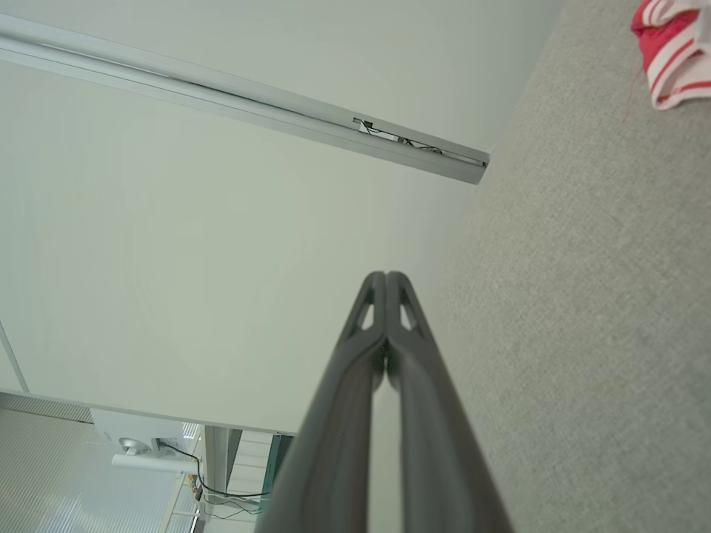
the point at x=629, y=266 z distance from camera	16.4 centimeters
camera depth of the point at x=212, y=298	90.1 centimeters
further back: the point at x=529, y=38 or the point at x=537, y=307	the point at x=529, y=38
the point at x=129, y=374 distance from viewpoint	107.5 centimeters
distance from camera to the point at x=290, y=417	115.1 centimeters
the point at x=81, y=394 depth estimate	114.3 centimeters
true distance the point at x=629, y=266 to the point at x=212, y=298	87.8 centimeters
